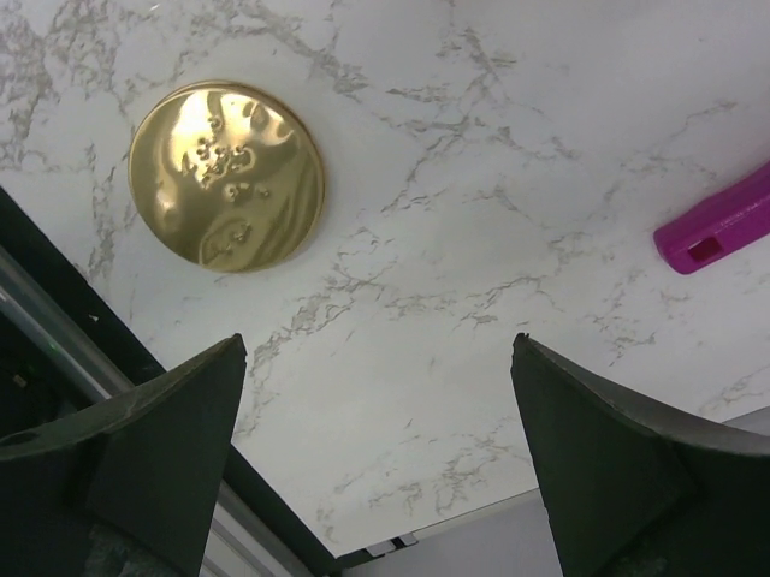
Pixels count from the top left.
1. Any idea how wide the round gold lid is? A rough figure will do.
about 8 cm
2. From where this photo was taken, how far away is the round gold lid? A rough figure will do.
about 20 cm
3. What depth does the camera see the purple scoop at? A rough figure will do.
about 21 cm
